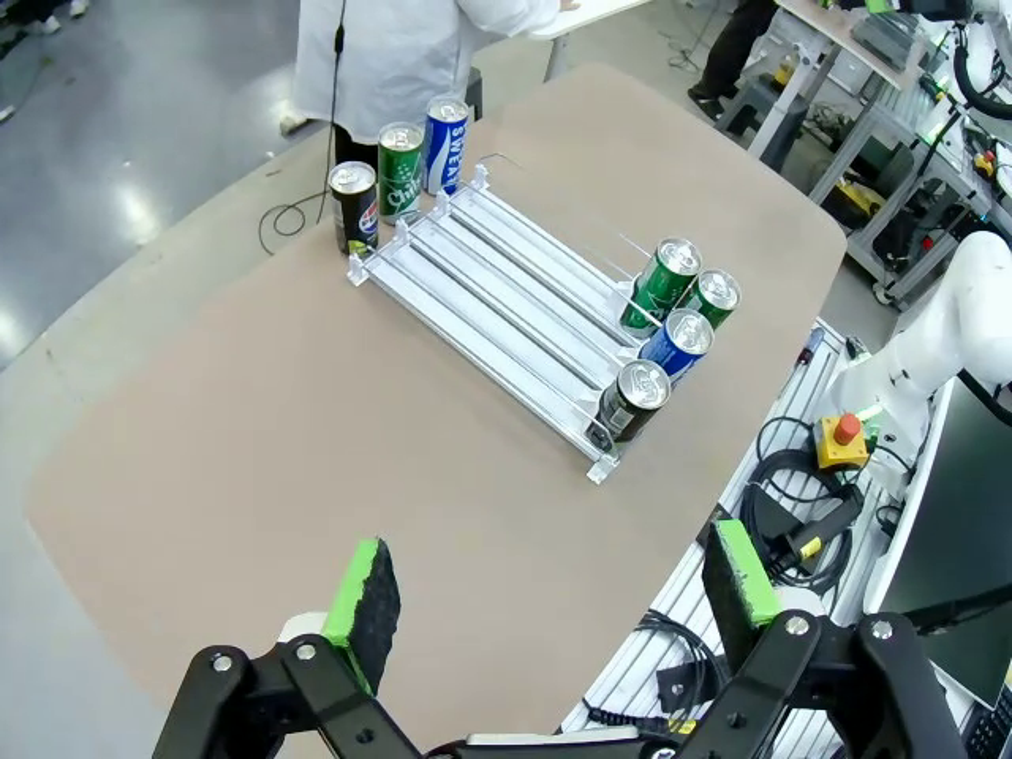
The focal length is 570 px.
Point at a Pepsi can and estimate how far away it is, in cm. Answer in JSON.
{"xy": [675, 347], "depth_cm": 53.1}
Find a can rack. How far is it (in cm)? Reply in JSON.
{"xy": [508, 293], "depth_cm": 68.3}
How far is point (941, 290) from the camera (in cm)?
67.3
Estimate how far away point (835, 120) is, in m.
2.43
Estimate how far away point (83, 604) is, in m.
0.45
